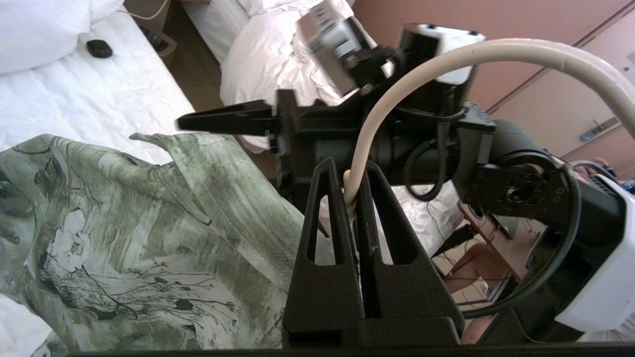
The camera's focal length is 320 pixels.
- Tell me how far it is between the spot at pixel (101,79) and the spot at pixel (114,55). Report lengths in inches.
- That's roughly 4.7 inches.
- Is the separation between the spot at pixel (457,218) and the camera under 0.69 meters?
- No
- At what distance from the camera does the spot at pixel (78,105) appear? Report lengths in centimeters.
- Around 84.0 centimeters.
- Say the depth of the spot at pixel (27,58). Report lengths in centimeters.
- Estimated at 77.6 centimeters.
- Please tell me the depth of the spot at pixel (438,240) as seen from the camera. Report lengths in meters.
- Depth: 1.444 meters.
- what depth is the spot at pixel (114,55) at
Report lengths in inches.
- Close to 39.0 inches.
